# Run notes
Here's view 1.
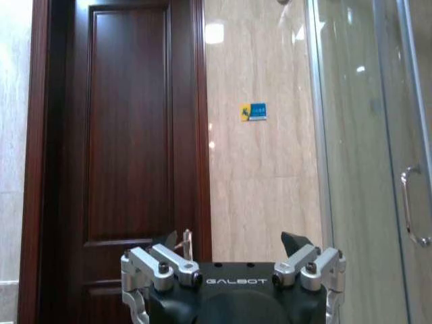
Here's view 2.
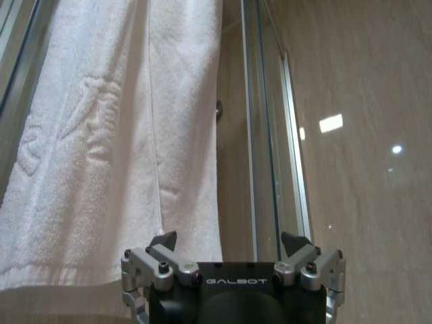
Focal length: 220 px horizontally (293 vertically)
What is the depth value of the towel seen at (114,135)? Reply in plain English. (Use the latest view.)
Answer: Its depth is about 0.320 m.
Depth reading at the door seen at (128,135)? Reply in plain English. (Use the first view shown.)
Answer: That's 1.109 m.
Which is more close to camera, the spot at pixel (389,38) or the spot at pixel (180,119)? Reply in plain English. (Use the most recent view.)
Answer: The spot at pixel (180,119) is the nearer one.
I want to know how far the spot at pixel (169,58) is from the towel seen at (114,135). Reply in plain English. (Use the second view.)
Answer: roughly 0.181 m
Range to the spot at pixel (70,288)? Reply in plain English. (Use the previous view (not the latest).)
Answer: Somewhere near 1.015 m.
